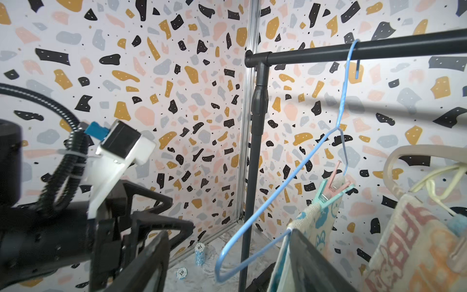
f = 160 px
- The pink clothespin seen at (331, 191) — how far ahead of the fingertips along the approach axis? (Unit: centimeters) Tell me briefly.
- 14.6 centimetres in the pointing direction.
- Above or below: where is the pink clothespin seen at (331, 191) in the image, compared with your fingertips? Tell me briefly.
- The pink clothespin seen at (331, 191) appears above the fingertips in the image.
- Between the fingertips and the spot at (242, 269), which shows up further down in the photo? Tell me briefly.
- The spot at (242, 269) is further down in the photo.
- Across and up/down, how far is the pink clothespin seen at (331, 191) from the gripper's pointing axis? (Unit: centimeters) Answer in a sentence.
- Move 16.4 centimetres to the right and 9.4 centimetres down.
